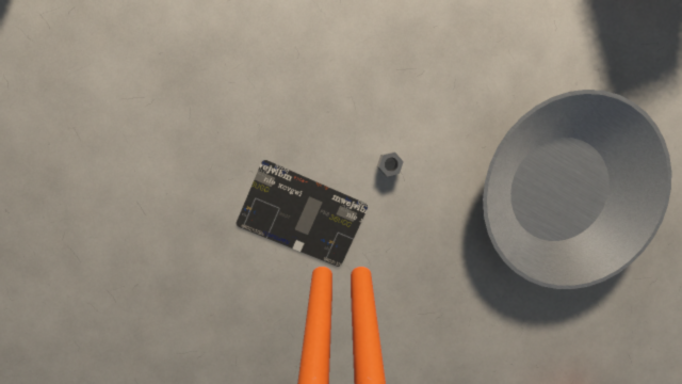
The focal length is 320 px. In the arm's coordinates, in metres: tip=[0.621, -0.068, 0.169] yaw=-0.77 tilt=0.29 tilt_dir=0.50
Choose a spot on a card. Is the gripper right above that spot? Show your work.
Card: pixel (301, 213)
Going straight down, the gripper lands at: (325, 205)
Error right in the image ≈ -0.018 m
Error up in the image ≈ -0.006 m
Image right, in the arm's axes = (cos(yaw), sin(yaw)) = (cos(-0.77), sin(-0.77)) = (0.718, -0.696)
Image up, in the arm's axes = (-sin(yaw), cos(yaw)) = (0.696, 0.718)
Move = error right × image right + error up × image up = -0.018 × (0.718, -0.696) + (-0.006) × (0.696, 0.718) = (-0.017, 0.008) m
Goal = tip + move = (0.621, -0.068) + (-0.017, 0.008) = (0.604, -0.060) m
Distance to move = √((-0.017)² + 0.008²) = 0.019 m
Lined up (within 0.02 m)? 0.019 < 0.02, so yes
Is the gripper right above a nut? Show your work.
Nut: pixel (394, 169)
Going straight down, the gripper lands at: (325, 205)
Error right in the image ≈ 0.051 m
Error up in the image ≈ 0.027 m
Image right, in the arm's axes = (cos(yaw), sin(yaw)) = (cos(-0.77), sin(-0.77)) = (0.718, -0.696)
Image up, in the arm's axes = (-sin(yaw), cos(yaw)) = (0.696, 0.718)
Move = error right × image right + error up × image up = 0.051 × (0.718, -0.696) + 0.027 × (0.696, 0.718) = (0.055, -0.016) m
Goal = tip + move = (0.621, -0.068) + (0.055, -0.016) = (0.676, -0.084) m
Distance to move = √(0.055² + (-0.016)²) = 0.057 m
Lined up (within 0.02 m)? 0.057 ≥ 0.02, so no
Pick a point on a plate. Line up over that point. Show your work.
Plate: pixel (577, 189)
Going straight down, the gripper lands at: (325, 205)
Error right in the image ≈ 0.199 m
Error up in the image ≈ 0.012 m
Image right, in the arm's axes = (cos(yaw), sin(yaw)) = (cos(-0.77), sin(-0.77)) = (0.718, -0.696)
Image up, in the arm's axes = (-sin(yaw), cos(yaw)) = (0.696, 0.718)
Move = error right × image right + error up × image up = 0.199 × (0.718, -0.696) + 0.012 × (0.696, 0.718) = (0.151, -0.130) m
Goal = tip + move = (0.621, -0.068) + (0.151, -0.130) = (0.772, -0.198) m
Distance to move = √(0.151² + (-0.130)²) = 0.199 m
Lined up before the move (within 0.02 m)? 0.199 ≥ 0.02, so no
